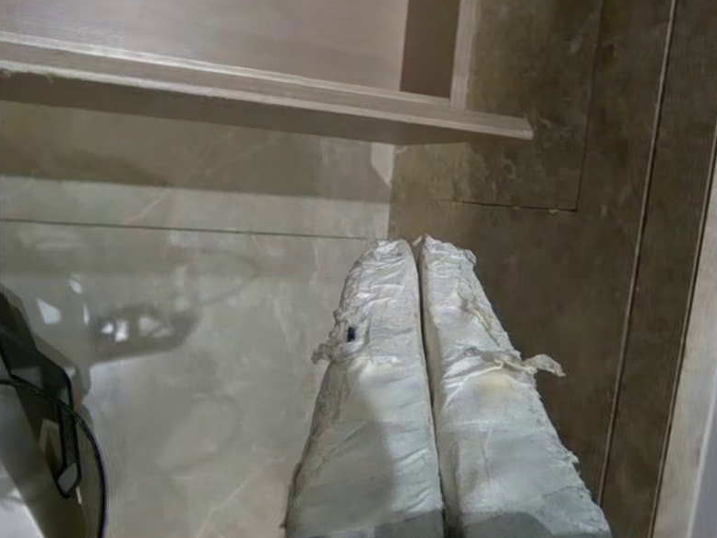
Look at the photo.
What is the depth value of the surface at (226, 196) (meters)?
0.832
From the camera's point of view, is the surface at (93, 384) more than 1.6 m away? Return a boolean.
false
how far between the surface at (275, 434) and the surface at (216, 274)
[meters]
0.264
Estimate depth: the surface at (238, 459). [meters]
0.880
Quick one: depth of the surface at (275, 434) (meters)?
0.903
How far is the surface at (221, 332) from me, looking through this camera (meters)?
0.859
